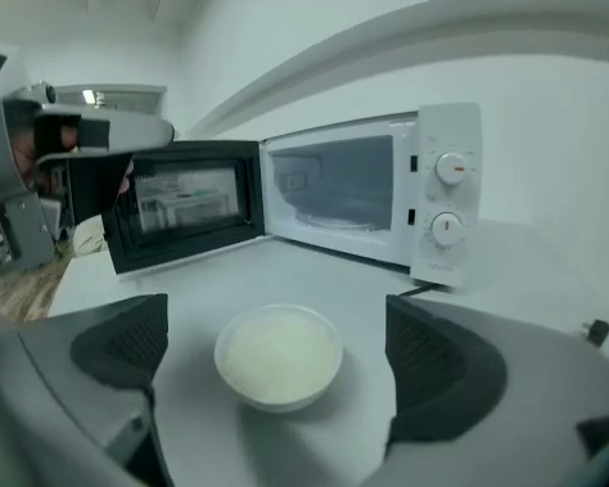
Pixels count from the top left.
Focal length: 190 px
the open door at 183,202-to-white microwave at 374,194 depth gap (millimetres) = 232
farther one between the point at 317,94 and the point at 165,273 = point at 317,94
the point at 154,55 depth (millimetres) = 1129
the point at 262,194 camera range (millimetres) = 440
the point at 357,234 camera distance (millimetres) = 382
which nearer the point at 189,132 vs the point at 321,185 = point at 321,185
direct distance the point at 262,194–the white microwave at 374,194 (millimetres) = 333
